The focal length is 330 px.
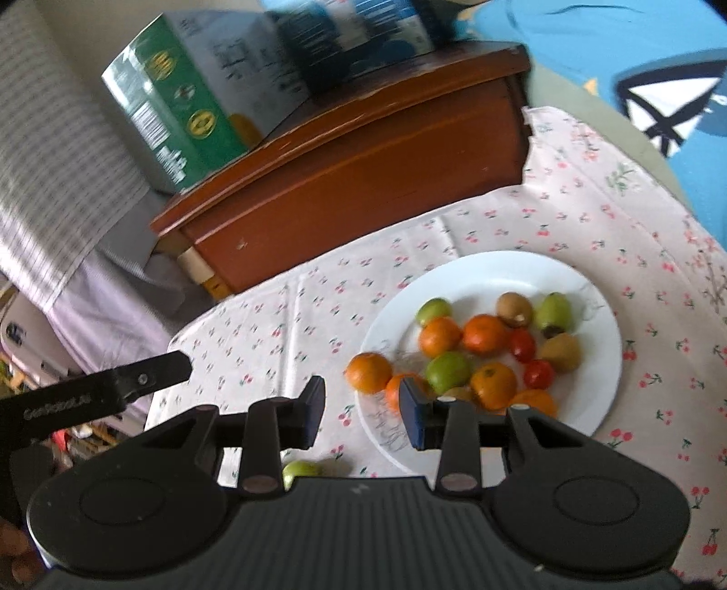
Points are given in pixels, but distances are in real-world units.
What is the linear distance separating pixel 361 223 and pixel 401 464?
11.39 inches

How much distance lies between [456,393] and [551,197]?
252mm

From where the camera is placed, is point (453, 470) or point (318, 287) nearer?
point (453, 470)

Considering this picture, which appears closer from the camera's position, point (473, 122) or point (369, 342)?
point (369, 342)

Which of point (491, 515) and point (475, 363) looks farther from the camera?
point (475, 363)

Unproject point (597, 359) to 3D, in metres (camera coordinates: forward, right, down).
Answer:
(0.185, 0.161, 0.037)

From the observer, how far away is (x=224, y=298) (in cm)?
65.7

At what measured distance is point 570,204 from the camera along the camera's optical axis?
0.283 m

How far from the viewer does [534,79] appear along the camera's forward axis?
0.853 feet

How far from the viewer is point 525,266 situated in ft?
0.873

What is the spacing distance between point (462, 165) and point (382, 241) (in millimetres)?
131

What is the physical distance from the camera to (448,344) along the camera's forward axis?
23.7 cm

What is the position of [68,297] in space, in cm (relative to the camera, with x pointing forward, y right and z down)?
(48.2, -56.8, -1.4)

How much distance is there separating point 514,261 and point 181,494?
0.291 m

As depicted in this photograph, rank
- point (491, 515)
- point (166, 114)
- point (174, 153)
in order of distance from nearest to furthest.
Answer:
point (491, 515), point (166, 114), point (174, 153)

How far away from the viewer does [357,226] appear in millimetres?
408

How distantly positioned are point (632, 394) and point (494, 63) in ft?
1.041

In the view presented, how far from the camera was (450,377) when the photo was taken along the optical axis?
0.711 ft

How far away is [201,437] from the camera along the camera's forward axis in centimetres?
7.0

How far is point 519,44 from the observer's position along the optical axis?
238 mm

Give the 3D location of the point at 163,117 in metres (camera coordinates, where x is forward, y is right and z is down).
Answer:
(0.284, -0.215, -0.207)

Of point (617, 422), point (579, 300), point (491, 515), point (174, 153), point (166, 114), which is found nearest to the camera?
point (491, 515)

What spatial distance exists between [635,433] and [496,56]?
346 millimetres
